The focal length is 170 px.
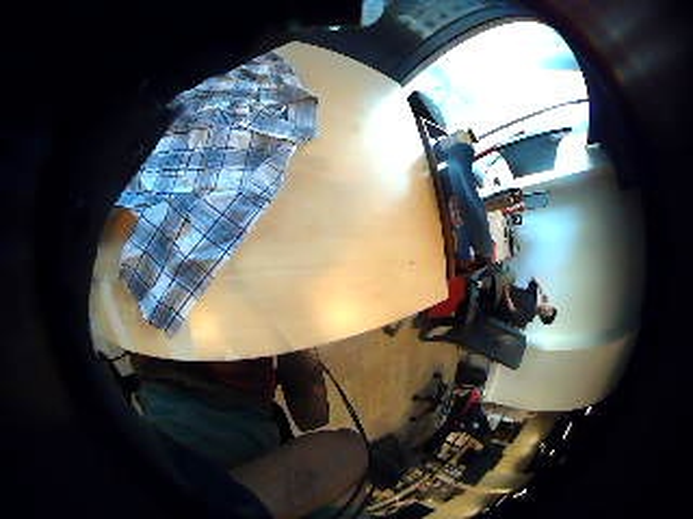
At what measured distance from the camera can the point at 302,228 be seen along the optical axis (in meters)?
0.202

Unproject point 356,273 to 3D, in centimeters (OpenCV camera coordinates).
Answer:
(0.9, 5.3, 23.4)

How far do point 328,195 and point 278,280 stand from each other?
0.424 ft

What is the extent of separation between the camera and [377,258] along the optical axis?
259 mm

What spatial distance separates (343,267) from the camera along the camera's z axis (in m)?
0.225

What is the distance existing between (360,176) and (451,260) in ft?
0.984

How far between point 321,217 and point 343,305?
12.3 centimetres

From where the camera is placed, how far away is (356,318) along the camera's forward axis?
0.732 ft

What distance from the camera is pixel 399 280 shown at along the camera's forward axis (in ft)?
0.910

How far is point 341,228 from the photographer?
233 mm

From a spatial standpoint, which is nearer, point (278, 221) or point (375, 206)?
point (278, 221)

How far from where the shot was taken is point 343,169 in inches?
9.95

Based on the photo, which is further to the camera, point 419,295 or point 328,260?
point 419,295

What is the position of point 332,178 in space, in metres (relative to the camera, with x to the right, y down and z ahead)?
(-0.026, -0.086, 0.238)

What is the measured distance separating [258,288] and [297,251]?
62 mm

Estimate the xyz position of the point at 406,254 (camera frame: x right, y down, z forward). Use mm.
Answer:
(103, 32, 297)

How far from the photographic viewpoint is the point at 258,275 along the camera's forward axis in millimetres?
166

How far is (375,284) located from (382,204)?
137 millimetres

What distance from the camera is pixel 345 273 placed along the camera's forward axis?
22.5 cm

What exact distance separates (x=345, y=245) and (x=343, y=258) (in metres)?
0.019
